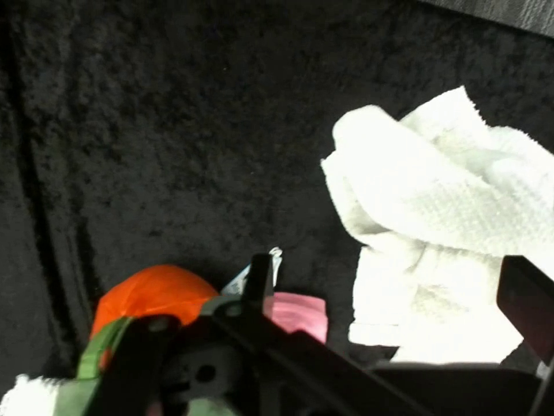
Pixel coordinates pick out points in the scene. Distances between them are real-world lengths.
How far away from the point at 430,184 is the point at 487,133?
0.054 metres

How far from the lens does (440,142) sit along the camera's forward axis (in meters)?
0.259

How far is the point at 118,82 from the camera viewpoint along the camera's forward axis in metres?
0.312

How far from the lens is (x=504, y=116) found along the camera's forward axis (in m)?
0.277

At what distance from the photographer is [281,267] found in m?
0.318

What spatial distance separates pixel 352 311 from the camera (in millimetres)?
317

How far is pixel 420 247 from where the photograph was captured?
0.275m

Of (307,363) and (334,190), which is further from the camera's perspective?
(334,190)

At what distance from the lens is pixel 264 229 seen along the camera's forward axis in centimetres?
31.5

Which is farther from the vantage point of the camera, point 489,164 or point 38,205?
point 38,205

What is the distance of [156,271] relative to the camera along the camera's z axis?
28.9 centimetres

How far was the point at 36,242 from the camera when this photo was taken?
1.108ft

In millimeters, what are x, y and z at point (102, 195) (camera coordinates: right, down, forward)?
(-129, -10, 326)

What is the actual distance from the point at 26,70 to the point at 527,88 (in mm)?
349

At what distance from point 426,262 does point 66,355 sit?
280 millimetres

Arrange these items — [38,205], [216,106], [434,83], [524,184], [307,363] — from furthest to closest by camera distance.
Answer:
1. [38,205]
2. [216,106]
3. [434,83]
4. [524,184]
5. [307,363]

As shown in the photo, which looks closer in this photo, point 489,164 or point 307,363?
point 307,363

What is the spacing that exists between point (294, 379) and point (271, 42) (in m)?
0.257

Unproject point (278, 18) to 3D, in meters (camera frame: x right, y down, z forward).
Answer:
(0.001, -0.129, 0.290)

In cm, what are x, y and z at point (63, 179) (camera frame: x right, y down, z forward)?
(-15.8, -2.1, 32.8)

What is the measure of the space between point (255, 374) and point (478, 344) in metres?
0.247

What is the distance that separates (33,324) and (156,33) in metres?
0.244

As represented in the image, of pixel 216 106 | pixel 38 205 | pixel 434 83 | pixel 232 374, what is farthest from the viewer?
pixel 38 205
